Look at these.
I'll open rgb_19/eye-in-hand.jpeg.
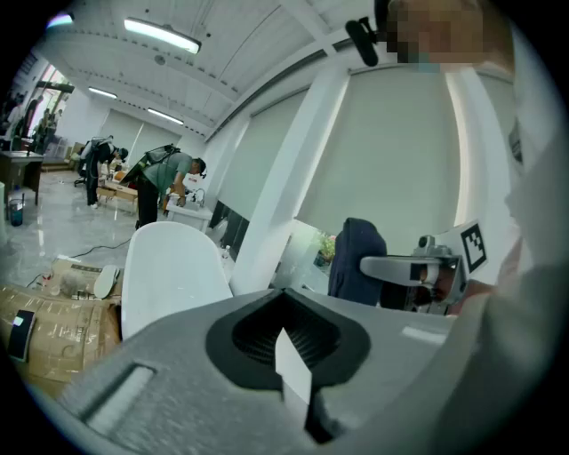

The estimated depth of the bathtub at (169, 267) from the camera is 39.1 inches.
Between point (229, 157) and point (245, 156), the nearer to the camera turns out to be point (245, 156).
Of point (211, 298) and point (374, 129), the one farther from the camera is point (211, 298).
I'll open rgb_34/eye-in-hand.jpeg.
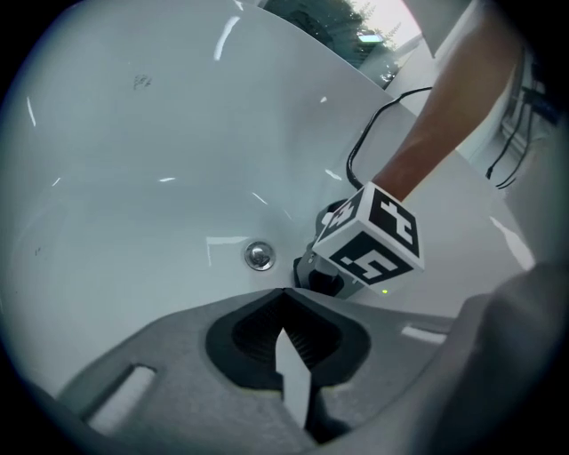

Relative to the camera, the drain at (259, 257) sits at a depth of 11.2 inches.
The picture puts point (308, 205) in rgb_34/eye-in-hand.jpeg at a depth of 12.1 inches.
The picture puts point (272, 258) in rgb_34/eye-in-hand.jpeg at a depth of 11.4 inches.
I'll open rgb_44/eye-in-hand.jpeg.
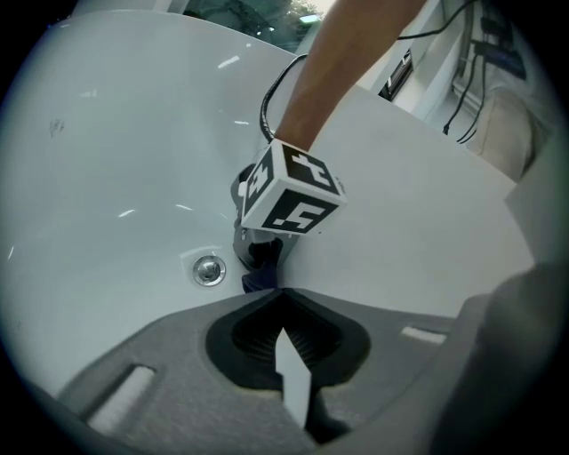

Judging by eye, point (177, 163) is 8.6 inches from the camera.
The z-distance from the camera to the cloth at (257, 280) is 7.5 inches.
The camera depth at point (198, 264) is 9.5 inches.
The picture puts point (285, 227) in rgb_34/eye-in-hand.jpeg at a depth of 12.3 inches.
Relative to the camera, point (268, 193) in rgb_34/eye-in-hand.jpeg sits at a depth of 12.4 inches.
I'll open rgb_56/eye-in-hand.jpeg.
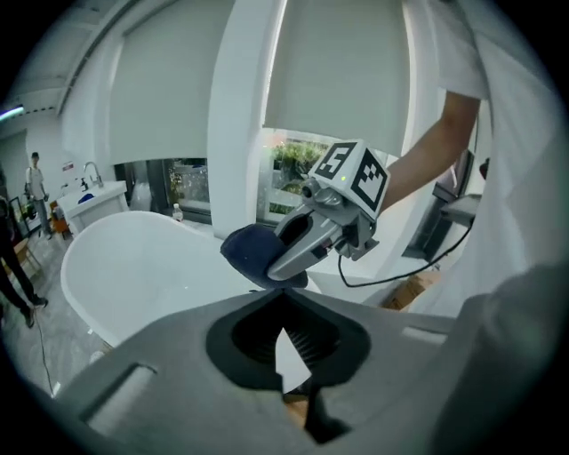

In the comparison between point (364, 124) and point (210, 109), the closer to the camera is point (210, 109).
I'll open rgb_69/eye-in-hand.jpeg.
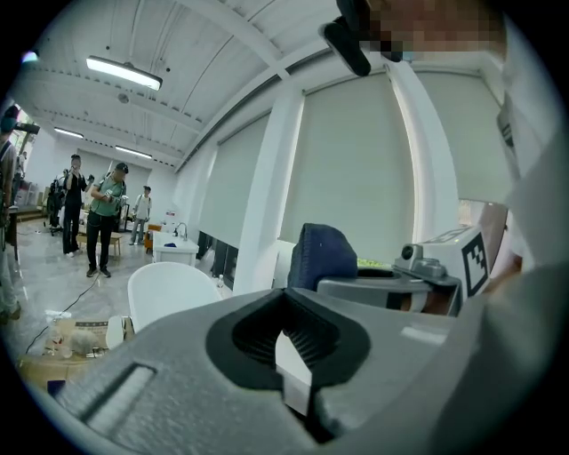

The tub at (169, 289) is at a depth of 37.4 inches.
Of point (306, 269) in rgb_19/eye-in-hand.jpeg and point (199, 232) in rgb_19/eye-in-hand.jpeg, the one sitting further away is point (199, 232) in rgb_19/eye-in-hand.jpeg.
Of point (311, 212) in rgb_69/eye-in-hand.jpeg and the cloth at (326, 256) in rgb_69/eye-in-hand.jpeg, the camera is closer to the cloth at (326, 256) in rgb_69/eye-in-hand.jpeg.
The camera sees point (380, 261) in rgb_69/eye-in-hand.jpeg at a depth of 22.9 inches.
